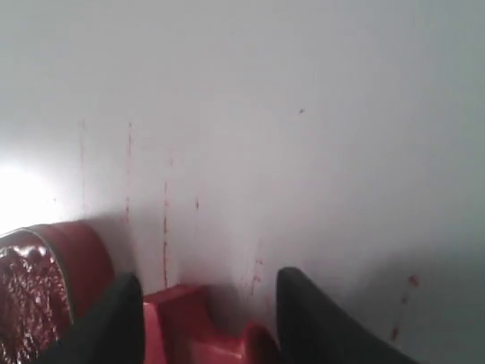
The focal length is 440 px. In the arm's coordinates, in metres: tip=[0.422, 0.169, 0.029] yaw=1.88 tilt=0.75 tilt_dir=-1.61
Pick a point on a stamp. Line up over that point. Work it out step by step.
Stamp: pixel (204, 360)
Going straight down, the gripper lands at: (252, 298)
Gap right in the image ≈ -0.006 m
Gap up in the image ≈ -0.016 m
Image right, in the arm's axes = (cos(yaw), sin(yaw)) = (cos(1.88), sin(1.88)) = (-0.304, 0.953)
Image up, in the arm's axes = (-sin(yaw), cos(yaw)) = (-0.953, -0.304)
Move = gap right * image right + gap up * image up = -0.006 * (-0.304, 0.953) + (-0.016) * (-0.953, -0.304) = (0.017, -0.001) m
Goal = tip + move = (0.422, 0.169) + (0.017, -0.001) = (0.439, 0.168) m
Distance to move = sqrt(0.017^2 + (-0.001)^2) = 0.017 m
Lined up already (within 0.02 m)? 0.017 < 0.02, so yes
